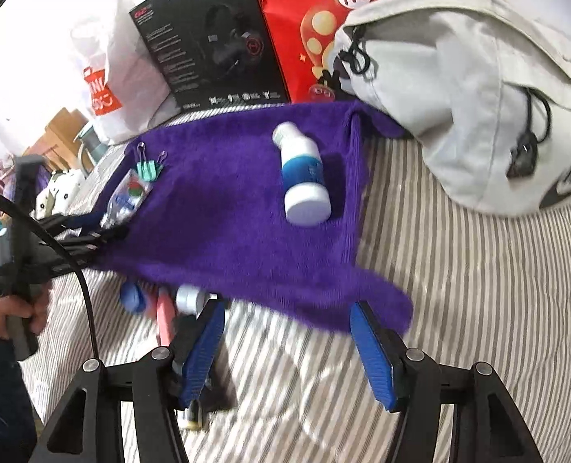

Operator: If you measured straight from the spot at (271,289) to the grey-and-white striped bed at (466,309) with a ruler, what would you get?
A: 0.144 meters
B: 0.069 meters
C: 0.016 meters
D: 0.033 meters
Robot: A
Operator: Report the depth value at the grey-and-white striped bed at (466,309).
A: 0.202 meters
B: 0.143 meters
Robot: B
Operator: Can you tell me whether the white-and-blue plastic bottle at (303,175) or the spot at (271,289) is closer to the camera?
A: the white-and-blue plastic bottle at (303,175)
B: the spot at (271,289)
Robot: B
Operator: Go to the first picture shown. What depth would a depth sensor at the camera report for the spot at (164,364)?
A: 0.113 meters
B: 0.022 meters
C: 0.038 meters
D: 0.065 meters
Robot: D
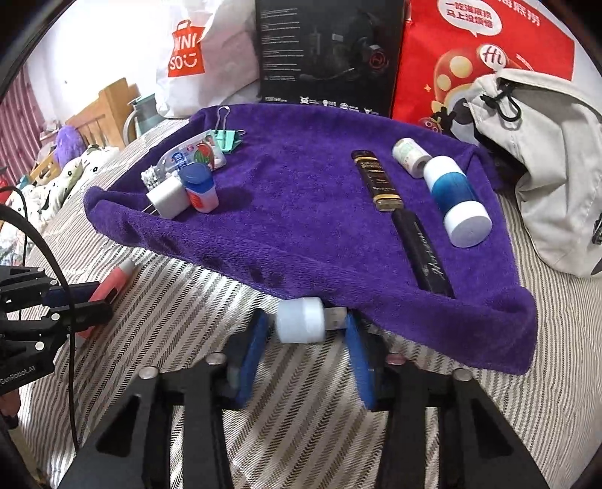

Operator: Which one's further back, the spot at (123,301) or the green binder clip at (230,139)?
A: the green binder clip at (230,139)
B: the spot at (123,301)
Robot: A
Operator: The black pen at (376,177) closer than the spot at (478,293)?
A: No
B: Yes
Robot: A
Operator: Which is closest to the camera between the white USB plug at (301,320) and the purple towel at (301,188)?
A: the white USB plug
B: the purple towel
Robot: A
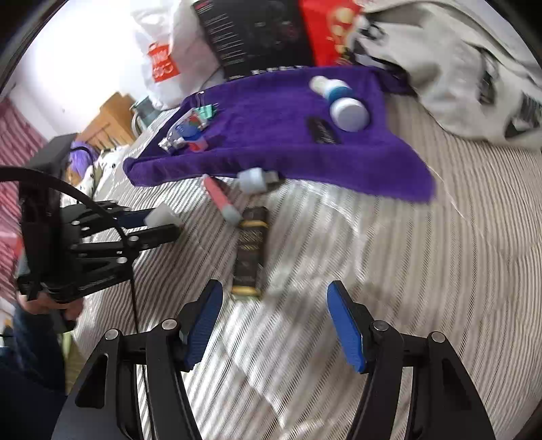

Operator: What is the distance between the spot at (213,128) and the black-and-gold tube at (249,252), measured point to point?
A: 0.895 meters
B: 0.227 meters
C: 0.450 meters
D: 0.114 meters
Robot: B
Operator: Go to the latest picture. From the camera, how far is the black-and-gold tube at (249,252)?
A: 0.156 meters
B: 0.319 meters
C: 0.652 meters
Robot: A
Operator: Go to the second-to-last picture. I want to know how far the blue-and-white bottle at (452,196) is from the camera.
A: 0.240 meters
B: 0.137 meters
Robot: B
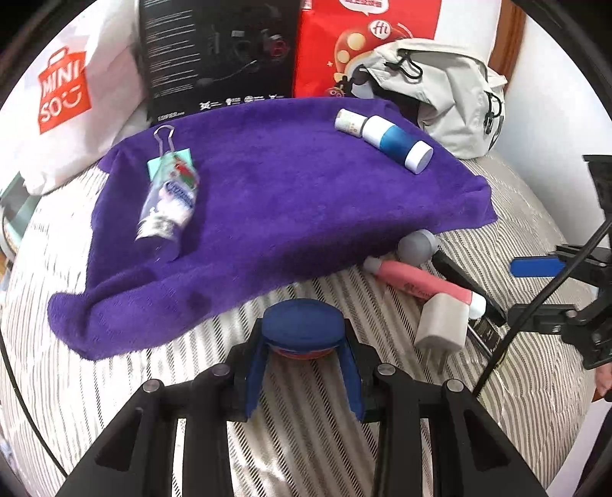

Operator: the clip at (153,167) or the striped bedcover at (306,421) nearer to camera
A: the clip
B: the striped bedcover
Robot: B
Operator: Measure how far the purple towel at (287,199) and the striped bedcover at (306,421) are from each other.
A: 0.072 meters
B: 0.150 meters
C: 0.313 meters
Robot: B
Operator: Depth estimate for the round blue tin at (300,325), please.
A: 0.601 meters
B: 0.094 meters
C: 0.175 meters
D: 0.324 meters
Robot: B
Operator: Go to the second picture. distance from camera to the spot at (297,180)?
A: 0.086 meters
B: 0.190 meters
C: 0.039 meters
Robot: B
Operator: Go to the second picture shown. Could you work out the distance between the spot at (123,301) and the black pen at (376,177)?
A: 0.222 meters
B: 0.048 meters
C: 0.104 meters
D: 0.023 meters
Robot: A
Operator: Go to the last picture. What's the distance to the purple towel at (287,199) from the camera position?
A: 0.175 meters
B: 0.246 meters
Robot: A
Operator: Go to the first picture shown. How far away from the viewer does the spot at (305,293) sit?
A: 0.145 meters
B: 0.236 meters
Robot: A
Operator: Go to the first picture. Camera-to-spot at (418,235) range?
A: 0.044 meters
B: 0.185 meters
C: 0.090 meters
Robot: B
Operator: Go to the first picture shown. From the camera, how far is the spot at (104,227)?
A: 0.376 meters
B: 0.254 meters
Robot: B
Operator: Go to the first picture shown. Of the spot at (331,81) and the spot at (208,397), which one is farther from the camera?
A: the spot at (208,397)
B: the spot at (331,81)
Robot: B
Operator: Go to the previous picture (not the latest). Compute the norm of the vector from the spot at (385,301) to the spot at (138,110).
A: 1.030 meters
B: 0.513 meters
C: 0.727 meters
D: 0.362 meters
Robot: C
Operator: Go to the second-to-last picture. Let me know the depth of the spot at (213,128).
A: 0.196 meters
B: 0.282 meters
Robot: B
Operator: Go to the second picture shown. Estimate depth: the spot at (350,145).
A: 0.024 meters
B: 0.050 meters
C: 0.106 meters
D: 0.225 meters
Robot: D
